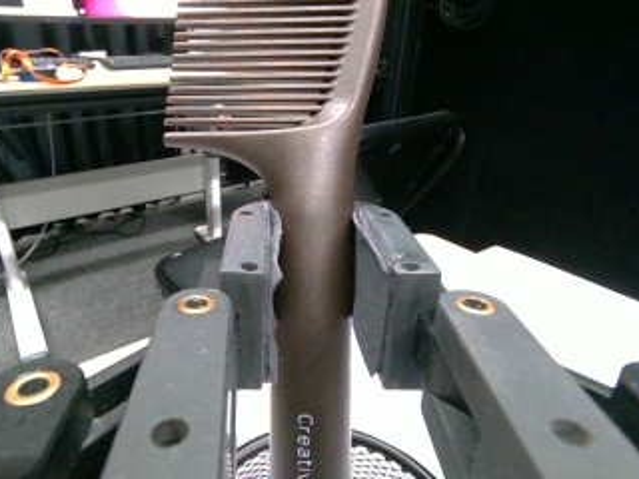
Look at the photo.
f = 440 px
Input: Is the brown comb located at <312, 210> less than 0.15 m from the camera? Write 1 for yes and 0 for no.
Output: 1
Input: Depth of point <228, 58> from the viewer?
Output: 0.102 m
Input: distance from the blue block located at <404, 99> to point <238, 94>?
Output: This image doesn't seem to have a blue block in it.
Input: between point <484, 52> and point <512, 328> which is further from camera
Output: Point <484, 52>
